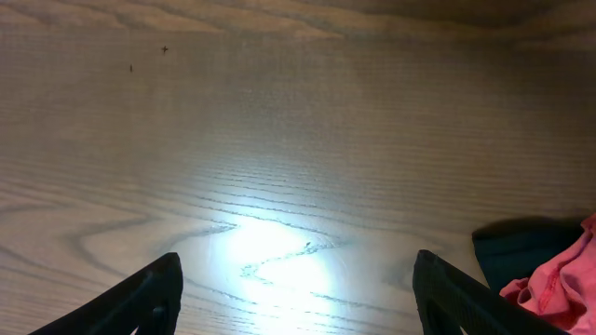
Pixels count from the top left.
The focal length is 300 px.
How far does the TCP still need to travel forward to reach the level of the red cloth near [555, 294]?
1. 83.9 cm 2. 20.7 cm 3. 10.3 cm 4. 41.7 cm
3

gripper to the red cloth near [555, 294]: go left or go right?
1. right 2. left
1

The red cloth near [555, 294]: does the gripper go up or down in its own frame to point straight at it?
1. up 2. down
2

